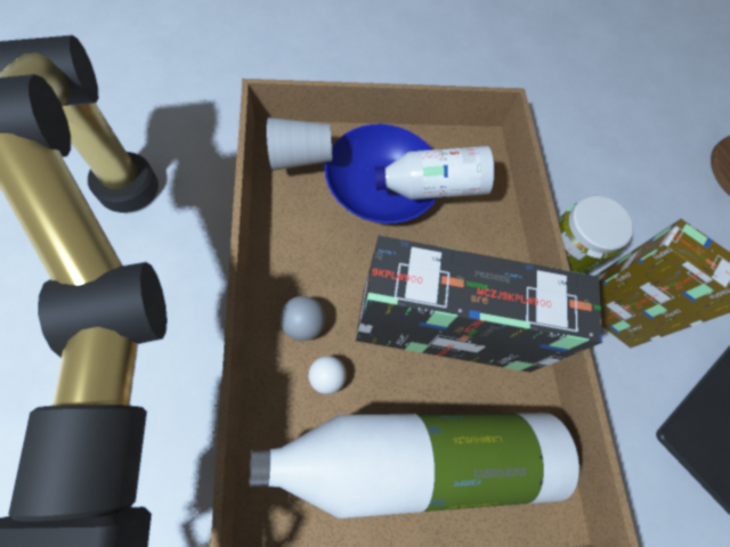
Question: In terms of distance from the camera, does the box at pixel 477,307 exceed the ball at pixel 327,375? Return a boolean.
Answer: False

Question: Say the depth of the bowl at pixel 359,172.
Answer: About 64.2 cm from the camera.

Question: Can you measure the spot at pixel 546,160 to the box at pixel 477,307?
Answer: Approximately 39.1 cm.

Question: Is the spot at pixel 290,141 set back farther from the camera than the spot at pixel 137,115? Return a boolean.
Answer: False

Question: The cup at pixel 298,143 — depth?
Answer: 55.3 cm, roughly.

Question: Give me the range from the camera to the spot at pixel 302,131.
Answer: It's about 55.4 cm away.

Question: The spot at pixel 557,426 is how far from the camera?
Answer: Somewhere near 45.6 cm.

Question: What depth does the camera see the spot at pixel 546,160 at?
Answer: The camera is 69.4 cm from the spot at pixel 546,160.

